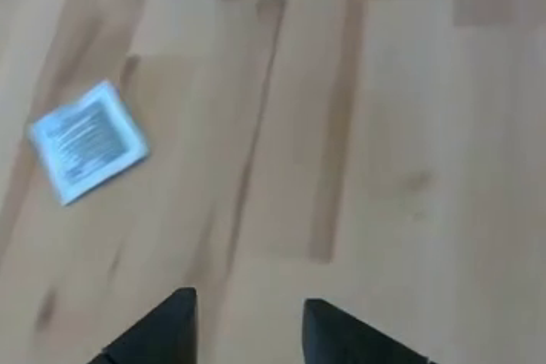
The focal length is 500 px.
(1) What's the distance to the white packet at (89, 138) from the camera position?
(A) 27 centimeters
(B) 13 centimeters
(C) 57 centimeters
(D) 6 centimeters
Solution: A
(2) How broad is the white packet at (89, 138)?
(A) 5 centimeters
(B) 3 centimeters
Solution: A
